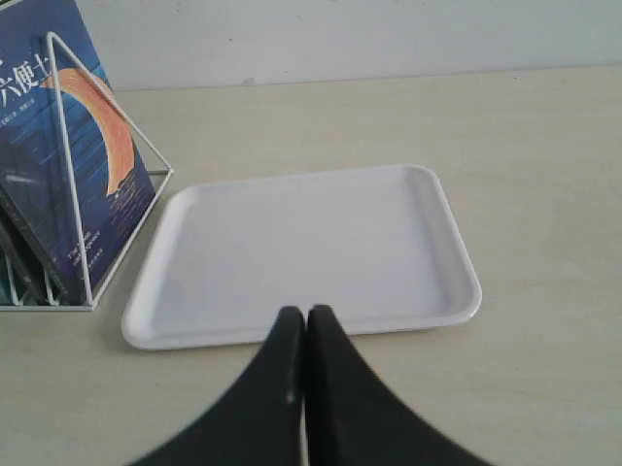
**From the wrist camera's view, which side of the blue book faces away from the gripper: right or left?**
left

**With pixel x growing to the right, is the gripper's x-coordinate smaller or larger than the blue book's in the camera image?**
larger

